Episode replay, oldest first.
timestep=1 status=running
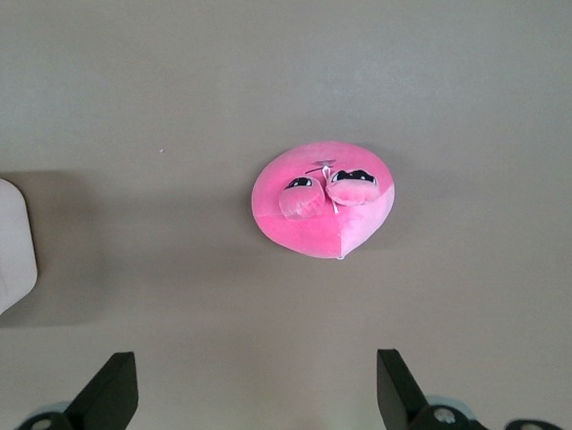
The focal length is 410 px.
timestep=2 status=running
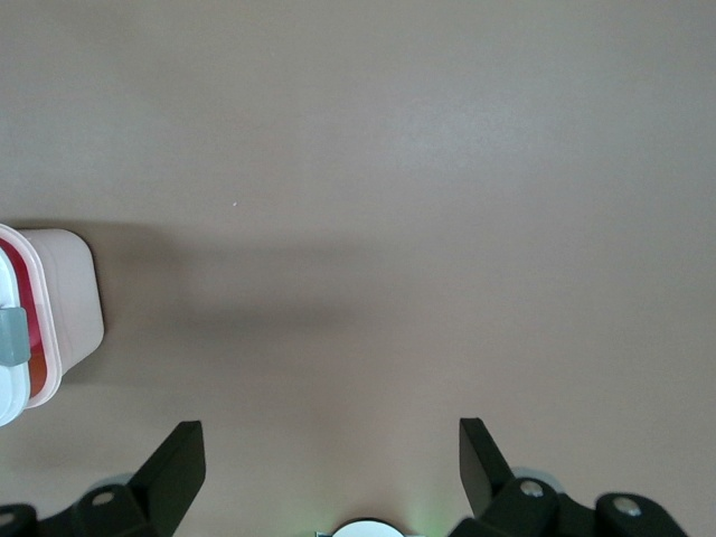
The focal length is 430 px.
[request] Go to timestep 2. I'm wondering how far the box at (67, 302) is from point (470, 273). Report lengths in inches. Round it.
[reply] 21
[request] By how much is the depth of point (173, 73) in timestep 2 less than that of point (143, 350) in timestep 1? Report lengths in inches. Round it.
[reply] 4
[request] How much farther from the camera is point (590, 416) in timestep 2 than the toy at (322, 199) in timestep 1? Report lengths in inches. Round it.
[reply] 8
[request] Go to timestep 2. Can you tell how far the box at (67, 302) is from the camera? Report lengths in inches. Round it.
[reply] 22
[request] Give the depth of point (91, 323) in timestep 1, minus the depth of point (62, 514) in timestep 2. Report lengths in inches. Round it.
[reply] 23
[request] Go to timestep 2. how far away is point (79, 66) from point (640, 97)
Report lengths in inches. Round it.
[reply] 30
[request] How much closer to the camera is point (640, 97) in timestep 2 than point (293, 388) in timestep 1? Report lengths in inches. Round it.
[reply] 5
